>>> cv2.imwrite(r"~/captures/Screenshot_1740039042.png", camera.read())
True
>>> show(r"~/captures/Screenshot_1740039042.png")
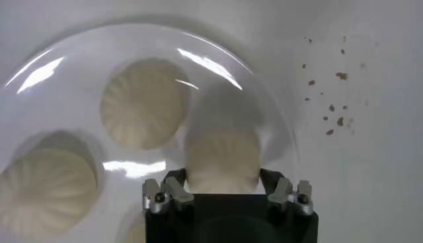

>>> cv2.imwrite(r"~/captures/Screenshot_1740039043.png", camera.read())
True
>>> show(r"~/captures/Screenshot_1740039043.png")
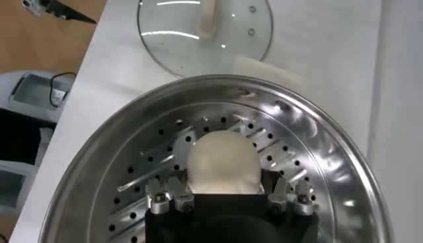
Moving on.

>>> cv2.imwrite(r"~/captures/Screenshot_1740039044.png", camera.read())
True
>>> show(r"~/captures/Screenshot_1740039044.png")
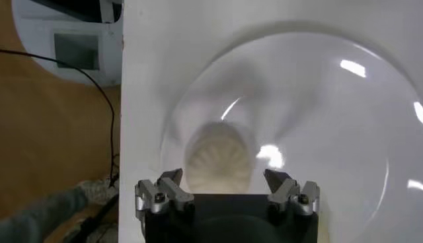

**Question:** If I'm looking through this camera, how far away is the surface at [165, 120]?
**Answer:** Roughly 27.9 centimetres

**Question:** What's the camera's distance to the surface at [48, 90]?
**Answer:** Roughly 102.0 centimetres

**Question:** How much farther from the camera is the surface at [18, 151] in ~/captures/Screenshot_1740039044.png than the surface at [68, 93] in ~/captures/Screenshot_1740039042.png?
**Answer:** 84.0 centimetres

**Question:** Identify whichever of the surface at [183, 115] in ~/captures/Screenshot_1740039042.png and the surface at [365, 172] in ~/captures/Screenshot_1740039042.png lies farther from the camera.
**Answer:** The surface at [365, 172] in ~/captures/Screenshot_1740039042.png

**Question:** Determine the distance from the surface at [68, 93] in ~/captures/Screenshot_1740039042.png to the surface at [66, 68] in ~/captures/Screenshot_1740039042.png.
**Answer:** Roughly 2.5 centimetres

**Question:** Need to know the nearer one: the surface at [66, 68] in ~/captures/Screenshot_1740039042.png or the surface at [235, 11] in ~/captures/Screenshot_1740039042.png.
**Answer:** The surface at [66, 68] in ~/captures/Screenshot_1740039042.png

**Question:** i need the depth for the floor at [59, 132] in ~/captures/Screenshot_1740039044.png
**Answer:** Roughly 104.0 centimetres

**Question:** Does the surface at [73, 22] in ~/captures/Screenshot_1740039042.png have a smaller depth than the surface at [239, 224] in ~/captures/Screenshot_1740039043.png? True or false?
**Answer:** False

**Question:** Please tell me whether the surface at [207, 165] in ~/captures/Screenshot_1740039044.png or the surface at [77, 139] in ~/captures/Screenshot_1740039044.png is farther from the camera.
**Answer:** The surface at [77, 139] in ~/captures/Screenshot_1740039044.png

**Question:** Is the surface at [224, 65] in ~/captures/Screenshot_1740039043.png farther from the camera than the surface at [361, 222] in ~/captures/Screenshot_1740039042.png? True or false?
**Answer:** True

